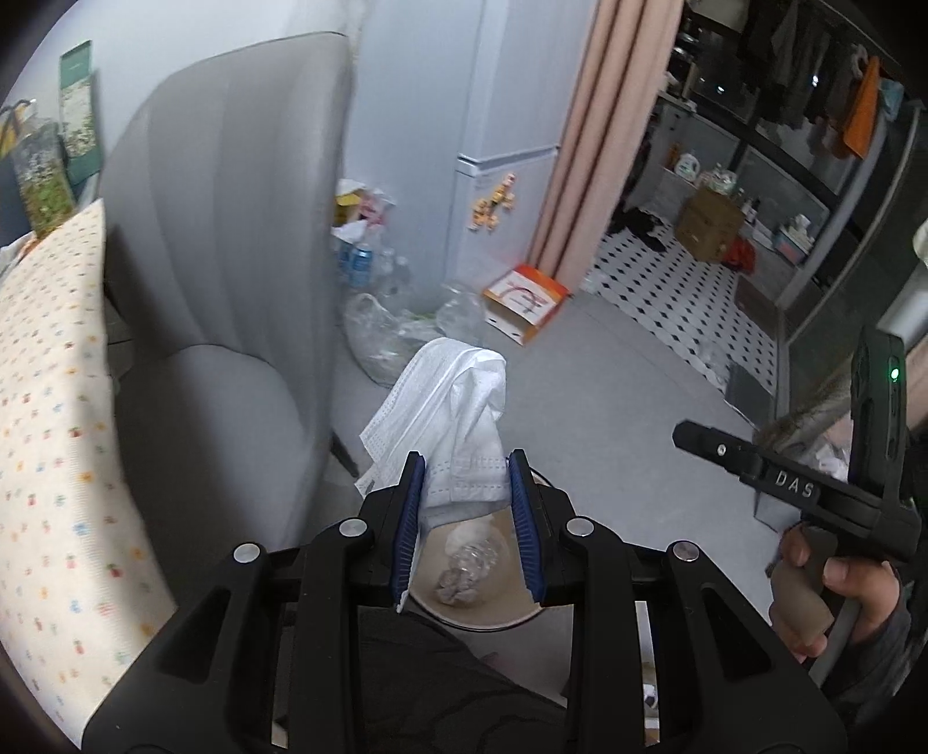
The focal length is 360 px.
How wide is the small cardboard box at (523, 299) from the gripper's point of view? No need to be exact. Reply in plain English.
Side to side, the width of the small cardboard box at (523, 299) is about 0.2 m.
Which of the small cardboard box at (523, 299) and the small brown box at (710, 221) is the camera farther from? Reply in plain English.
Between the small cardboard box at (523, 299) and the small brown box at (710, 221), the more distant from the lens is the small brown box.
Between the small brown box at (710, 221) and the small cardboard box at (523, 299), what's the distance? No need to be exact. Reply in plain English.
The direct distance between the small brown box at (710, 221) and the small cardboard box at (523, 299) works out to 1.7 m.
